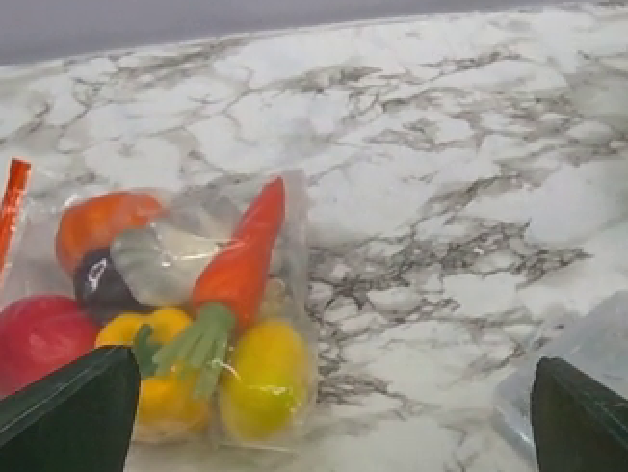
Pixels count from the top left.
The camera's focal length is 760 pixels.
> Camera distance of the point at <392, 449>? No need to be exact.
49 cm
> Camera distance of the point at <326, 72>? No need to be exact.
74 cm
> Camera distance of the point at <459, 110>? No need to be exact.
70 cm
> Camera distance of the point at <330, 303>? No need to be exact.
57 cm
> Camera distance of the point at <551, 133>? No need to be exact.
68 cm
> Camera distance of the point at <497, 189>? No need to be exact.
64 cm
